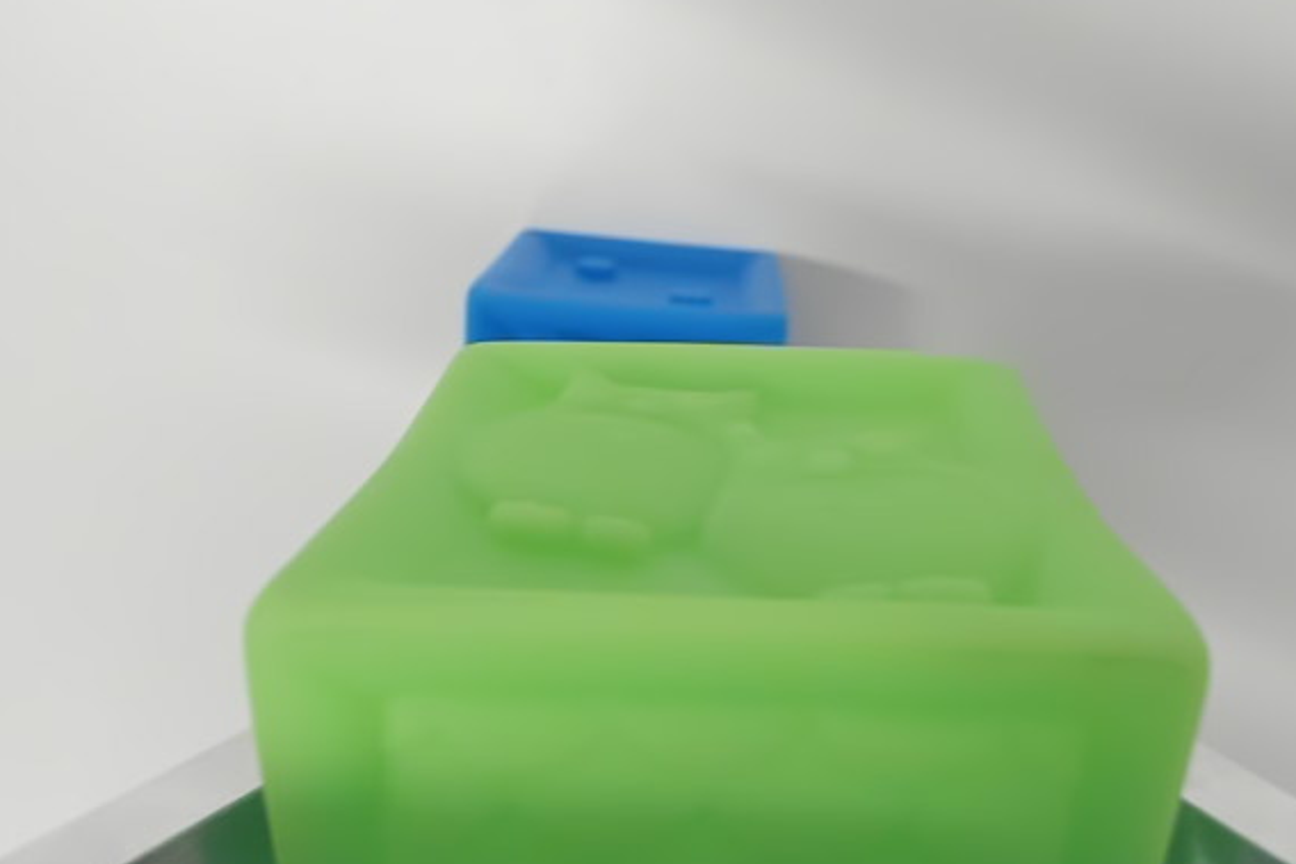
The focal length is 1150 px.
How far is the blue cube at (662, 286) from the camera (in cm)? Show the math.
True size: about 5.7 cm
Edge pixels: (473, 285), (781, 288)
Size in pixels = sqrt((781 - 473)^2 + (288 - 285)^2) = 308 px
Depth = focal length * true size / size in pixels = 1150 * 5.7 / 308 = 21.3 cm
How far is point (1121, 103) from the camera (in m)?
0.23
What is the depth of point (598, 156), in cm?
23.5
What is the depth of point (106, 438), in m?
0.25
